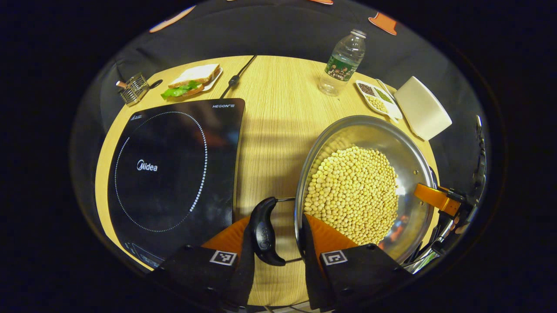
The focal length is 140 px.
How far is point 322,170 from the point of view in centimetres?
19.3

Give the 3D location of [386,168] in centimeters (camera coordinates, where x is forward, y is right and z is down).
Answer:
(21.0, 20.9, 2.1)

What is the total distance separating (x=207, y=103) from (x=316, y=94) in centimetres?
23.8

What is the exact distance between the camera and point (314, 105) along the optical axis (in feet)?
0.888

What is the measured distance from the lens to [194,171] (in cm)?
14.0

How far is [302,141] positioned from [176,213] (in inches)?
8.73

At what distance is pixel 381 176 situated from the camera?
0.667 ft

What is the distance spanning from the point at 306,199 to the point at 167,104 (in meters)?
0.371

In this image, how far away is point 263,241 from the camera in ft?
0.314

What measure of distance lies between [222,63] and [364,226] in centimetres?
57.8

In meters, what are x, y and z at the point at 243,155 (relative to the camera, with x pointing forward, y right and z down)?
(0.209, -0.053, -0.007)

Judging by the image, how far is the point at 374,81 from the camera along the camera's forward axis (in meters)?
0.394

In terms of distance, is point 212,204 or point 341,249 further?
point 212,204

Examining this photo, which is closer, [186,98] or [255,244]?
[255,244]

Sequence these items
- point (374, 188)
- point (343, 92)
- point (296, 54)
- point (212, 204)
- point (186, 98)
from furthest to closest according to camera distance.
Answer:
point (296, 54) > point (343, 92) > point (186, 98) > point (374, 188) > point (212, 204)

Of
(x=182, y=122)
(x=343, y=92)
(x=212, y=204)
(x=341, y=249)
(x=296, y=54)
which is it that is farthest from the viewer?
(x=296, y=54)

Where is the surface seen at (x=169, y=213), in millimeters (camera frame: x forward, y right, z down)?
(115, -129, 73)

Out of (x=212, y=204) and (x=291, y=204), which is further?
(x=291, y=204)

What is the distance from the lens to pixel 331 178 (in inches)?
7.47

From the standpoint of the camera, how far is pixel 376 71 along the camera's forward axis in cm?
39.9

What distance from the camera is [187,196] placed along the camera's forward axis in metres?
0.128

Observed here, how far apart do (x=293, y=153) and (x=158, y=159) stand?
20.4cm

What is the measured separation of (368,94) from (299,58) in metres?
0.280
